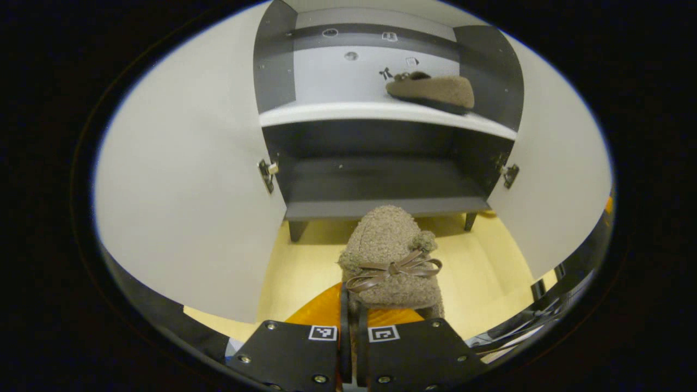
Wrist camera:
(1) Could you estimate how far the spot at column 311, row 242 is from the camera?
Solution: 0.298 m
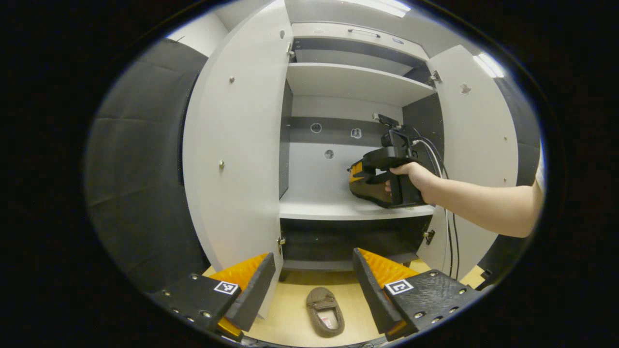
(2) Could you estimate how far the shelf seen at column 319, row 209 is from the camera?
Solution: 0.402 m
